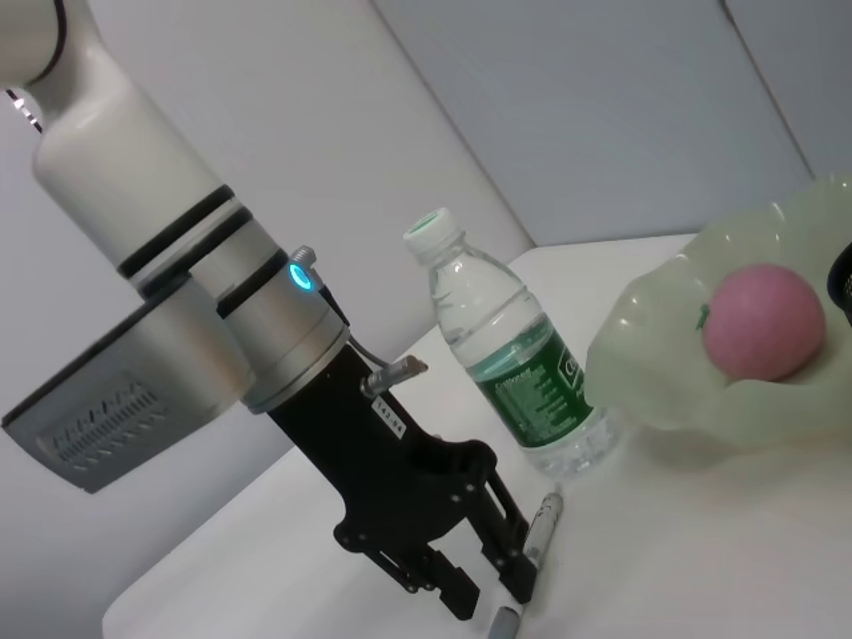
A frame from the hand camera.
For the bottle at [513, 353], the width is six centimetres.
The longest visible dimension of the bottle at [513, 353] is eighteen centimetres.
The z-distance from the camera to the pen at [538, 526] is forty-six centimetres.
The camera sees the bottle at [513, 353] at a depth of forty-seven centimetres.
